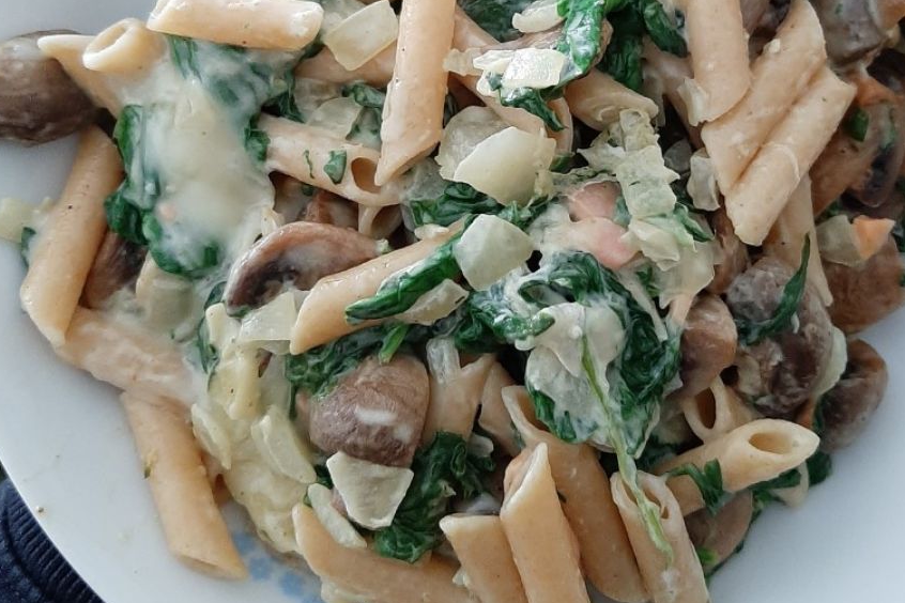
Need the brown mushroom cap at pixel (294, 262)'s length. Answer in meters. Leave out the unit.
0.029
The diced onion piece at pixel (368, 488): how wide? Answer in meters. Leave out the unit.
0.012
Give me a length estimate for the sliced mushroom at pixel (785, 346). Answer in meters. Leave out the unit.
0.032
